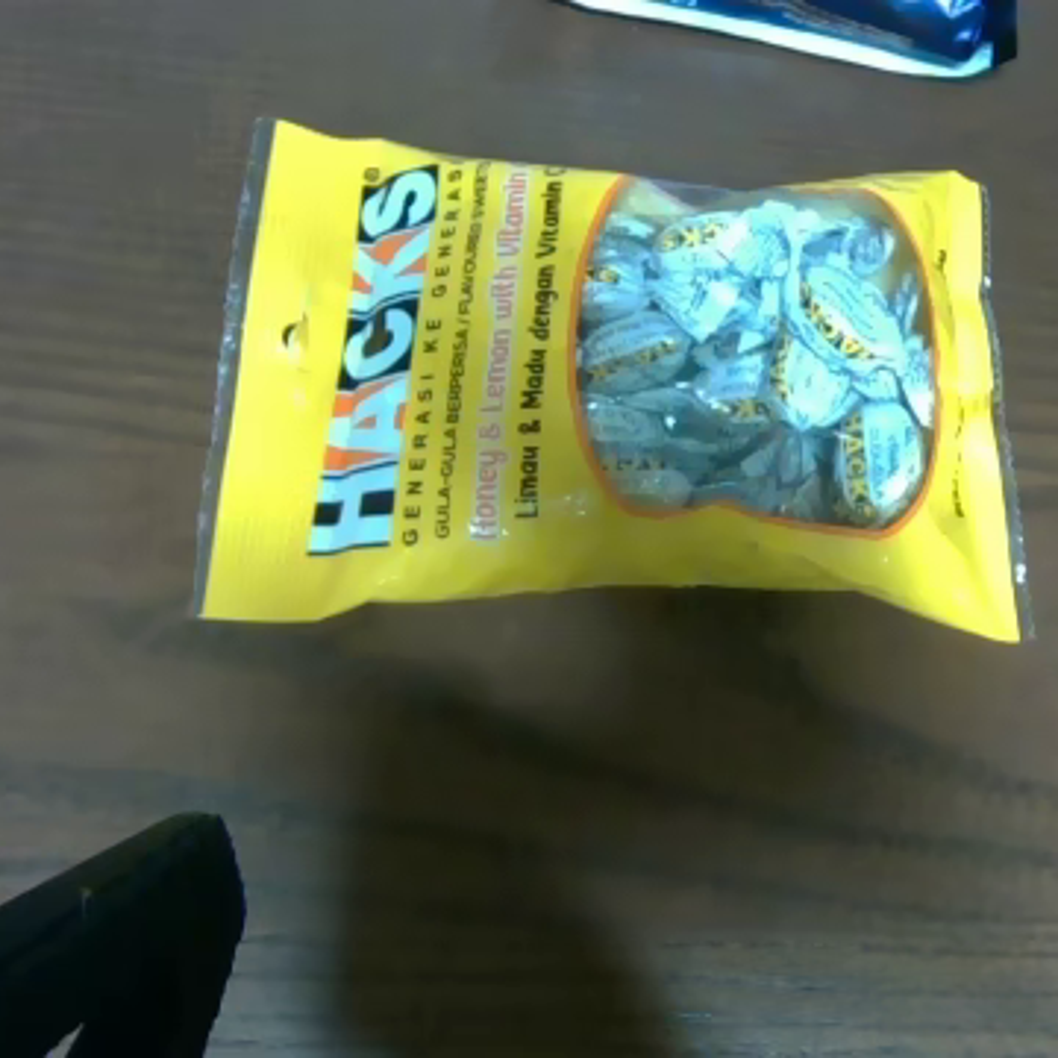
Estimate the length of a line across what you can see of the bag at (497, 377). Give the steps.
Actual size ≈ 16.7 cm
Edges: (222, 370), (1000, 391)
Apparent size = √((1000 - 222)² + (391 - 370)²) = 778 px
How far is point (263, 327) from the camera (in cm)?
20.1
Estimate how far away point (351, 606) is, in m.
0.185
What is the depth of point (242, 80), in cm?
24.6
